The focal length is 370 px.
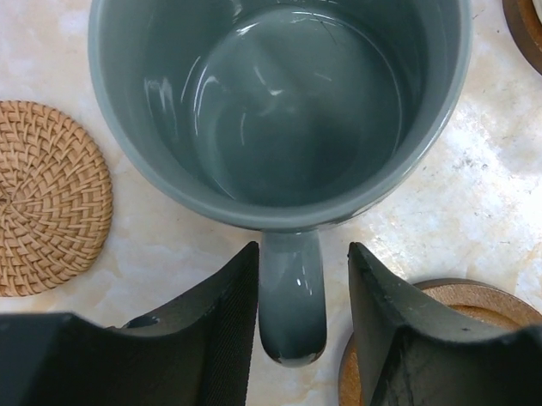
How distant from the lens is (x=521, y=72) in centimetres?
16.6

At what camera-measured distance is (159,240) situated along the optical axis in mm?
190

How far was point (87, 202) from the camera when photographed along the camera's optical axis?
18.8 centimetres

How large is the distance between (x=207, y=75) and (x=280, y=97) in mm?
33

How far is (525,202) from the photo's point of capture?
166 millimetres

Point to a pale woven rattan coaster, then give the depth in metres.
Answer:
[15, 200], 0.191 metres

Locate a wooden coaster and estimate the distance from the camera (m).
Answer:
(459, 299), 0.160 m

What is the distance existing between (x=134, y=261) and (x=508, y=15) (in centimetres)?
21.7

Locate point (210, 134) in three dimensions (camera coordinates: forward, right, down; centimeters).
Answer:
(16.9, -2.7, -3.1)

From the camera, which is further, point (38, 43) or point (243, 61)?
point (38, 43)

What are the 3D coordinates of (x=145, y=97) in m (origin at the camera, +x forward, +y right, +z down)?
(0.120, -0.039, -0.033)

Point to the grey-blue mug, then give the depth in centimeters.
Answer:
(277, 101), 17.0 centimeters

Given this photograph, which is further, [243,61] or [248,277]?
[243,61]

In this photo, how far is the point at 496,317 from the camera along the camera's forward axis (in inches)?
6.28

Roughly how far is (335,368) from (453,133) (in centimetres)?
12.8

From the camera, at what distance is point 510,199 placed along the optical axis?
0.17 metres

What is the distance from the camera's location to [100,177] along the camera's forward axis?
0.19 metres

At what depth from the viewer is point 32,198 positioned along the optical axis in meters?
0.19

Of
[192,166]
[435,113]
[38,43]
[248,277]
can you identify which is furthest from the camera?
[38,43]
